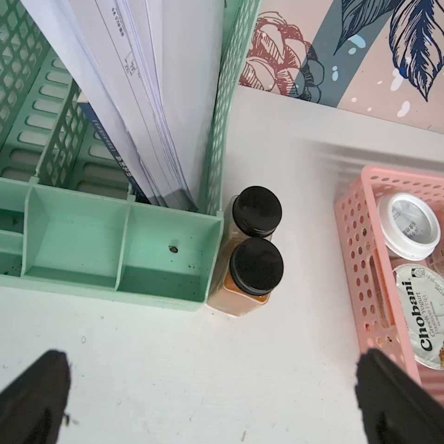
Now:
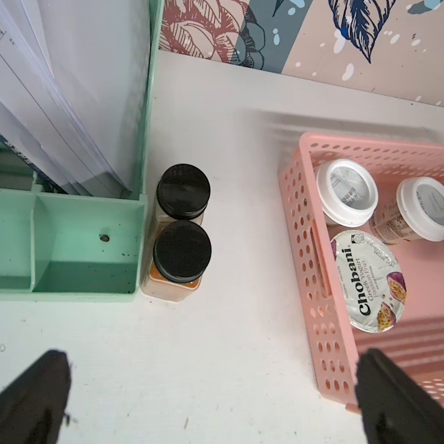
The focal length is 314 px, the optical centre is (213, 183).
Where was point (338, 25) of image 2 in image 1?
[397, 64]
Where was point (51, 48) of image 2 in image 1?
[163, 80]
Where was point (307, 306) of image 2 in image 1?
[363, 336]
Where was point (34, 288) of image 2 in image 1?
[118, 287]
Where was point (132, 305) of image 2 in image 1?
[196, 315]
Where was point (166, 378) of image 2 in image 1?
[226, 389]
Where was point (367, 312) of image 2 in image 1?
[429, 347]
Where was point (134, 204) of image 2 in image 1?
[211, 219]
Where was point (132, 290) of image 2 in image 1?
[201, 299]
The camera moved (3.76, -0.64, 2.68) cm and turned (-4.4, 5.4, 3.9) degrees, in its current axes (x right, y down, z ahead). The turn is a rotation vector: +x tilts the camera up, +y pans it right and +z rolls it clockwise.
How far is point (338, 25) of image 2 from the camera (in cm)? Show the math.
In image 1: (397, 64)
Lens distortion: small, but non-square pixels can throw off triangulation
Depth ≈ 45.3 cm
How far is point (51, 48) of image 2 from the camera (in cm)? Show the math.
In image 1: (163, 80)
Lens distortion: small, but non-square pixels can throw off triangulation
Depth ≈ 19.8 cm
